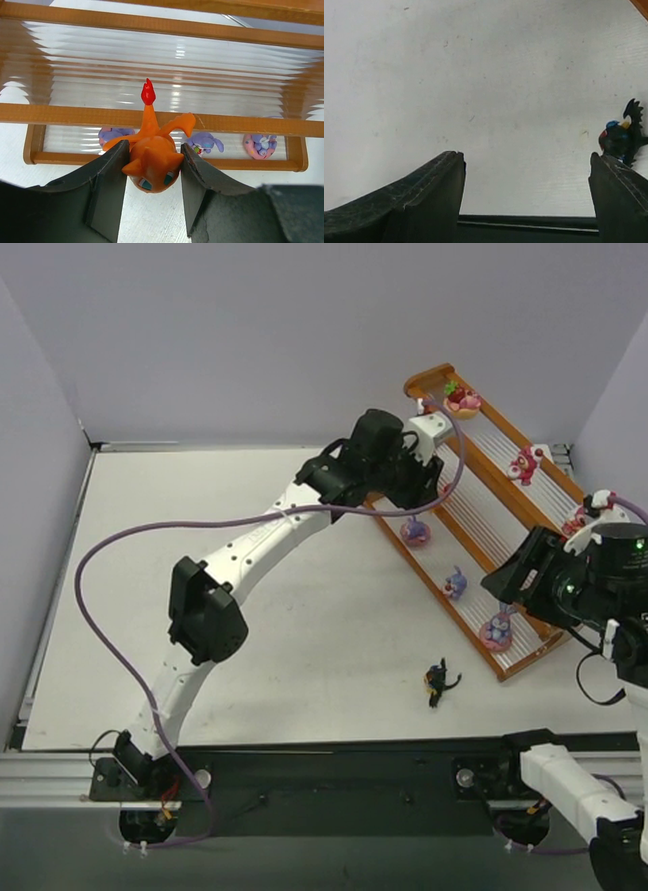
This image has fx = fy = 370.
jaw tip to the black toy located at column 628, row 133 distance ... 29 centimeters
